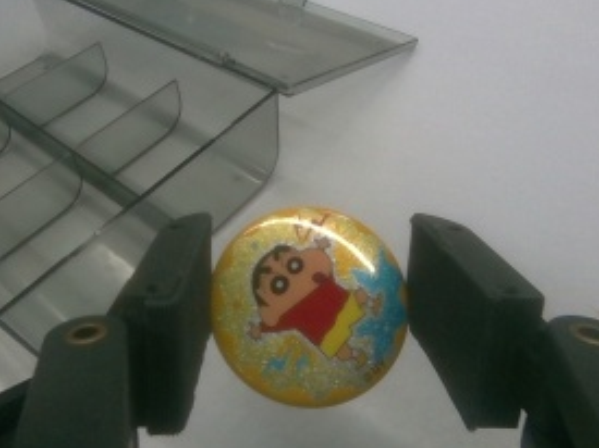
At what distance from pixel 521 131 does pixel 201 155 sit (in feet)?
0.521

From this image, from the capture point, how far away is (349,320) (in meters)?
0.087

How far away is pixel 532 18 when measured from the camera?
0.296 metres

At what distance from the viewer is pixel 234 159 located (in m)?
0.177

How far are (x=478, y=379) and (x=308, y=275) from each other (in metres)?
0.032

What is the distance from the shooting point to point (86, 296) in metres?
0.147

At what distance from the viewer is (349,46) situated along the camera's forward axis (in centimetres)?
27.8

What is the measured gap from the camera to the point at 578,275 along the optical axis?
0.183 metres

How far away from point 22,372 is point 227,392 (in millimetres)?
72

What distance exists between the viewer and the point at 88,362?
0.198ft

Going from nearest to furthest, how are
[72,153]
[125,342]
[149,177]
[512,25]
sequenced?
[125,342], [72,153], [149,177], [512,25]

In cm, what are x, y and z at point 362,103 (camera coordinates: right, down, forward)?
(3.2, -6.2, 24.6)

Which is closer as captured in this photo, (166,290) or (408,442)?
(166,290)

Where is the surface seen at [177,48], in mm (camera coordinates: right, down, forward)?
(-53, -76, 201)

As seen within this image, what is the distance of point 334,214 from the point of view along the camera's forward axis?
0.304ft

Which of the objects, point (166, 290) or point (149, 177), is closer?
point (166, 290)

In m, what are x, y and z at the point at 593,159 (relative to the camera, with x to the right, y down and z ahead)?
(0.132, -0.029, 0.220)

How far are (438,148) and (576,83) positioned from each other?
0.093 meters

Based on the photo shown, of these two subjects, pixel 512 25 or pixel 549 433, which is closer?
pixel 549 433

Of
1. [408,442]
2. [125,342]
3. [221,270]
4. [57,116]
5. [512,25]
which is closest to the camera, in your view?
[125,342]

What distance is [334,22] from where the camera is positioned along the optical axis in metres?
0.294

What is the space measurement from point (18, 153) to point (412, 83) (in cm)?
20.4

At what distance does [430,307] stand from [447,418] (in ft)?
0.263
